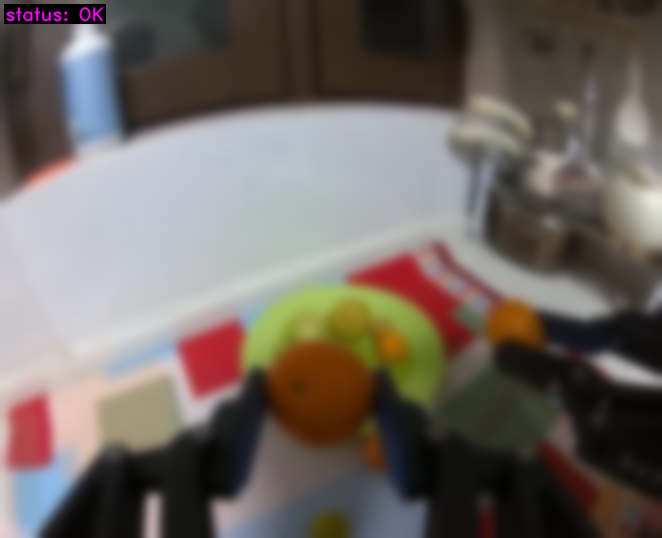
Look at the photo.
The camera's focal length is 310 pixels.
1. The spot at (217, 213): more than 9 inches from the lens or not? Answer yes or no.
Yes
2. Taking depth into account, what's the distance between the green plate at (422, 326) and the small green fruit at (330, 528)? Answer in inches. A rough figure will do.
10 inches
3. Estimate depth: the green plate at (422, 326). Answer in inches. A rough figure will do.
14 inches
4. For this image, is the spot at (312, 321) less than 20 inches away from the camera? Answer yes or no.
Yes
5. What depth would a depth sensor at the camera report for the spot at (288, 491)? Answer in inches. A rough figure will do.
8 inches
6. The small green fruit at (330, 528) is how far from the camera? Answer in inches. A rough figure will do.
6 inches
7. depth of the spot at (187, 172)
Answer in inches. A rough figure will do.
11 inches
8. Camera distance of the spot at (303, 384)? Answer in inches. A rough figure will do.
4 inches
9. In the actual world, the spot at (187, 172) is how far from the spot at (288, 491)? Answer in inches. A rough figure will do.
12 inches
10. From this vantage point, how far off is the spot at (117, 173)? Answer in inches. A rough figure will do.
9 inches
